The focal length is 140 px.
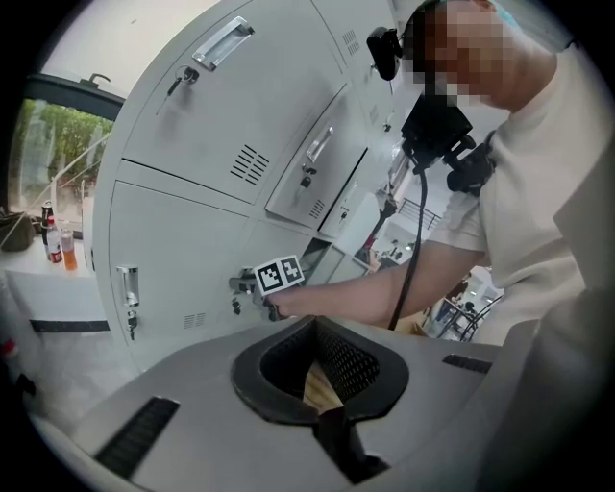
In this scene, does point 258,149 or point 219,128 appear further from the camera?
point 258,149

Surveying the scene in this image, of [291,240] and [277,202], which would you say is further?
[291,240]

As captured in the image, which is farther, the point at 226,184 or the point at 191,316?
the point at 191,316

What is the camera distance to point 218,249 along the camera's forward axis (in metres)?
0.299

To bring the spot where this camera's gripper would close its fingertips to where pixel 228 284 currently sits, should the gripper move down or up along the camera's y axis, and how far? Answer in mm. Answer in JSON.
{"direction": "down", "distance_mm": 60}

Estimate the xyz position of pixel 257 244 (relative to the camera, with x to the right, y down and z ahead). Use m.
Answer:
(-0.151, -0.003, 0.387)

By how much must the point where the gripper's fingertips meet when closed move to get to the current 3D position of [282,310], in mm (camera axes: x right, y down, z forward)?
(-78, 100, 210)

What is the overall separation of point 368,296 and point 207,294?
399 millimetres

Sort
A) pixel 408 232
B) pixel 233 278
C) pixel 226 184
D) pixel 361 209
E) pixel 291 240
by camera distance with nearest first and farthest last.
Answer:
pixel 226 184 < pixel 233 278 < pixel 291 240 < pixel 361 209 < pixel 408 232

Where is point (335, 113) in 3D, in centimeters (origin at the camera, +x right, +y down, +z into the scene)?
(6.5, -35.7, 31.0)

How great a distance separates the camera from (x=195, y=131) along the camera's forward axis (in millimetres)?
147

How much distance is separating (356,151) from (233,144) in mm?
444

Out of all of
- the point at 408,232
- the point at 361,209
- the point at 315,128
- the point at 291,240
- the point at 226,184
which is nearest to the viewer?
the point at 226,184

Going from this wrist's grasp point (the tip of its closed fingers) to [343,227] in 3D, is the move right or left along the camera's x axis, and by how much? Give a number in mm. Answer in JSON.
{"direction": "right", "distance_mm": 166}

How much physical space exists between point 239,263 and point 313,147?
0.364 metres

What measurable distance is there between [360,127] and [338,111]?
0.493ft

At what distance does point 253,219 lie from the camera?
33.2 centimetres

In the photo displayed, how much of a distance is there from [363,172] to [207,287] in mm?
743

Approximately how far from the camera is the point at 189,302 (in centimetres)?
29.7

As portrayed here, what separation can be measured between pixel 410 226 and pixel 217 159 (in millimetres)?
6760

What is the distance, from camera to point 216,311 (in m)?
0.393

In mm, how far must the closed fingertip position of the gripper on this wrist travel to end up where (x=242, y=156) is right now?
284

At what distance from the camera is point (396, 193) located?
531.0 centimetres

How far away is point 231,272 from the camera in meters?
0.365

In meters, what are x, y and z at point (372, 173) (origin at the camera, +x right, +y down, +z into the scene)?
(0.322, -0.386, 0.696)

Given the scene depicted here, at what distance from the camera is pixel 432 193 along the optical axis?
4.762 m

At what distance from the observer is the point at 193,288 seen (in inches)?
11.46
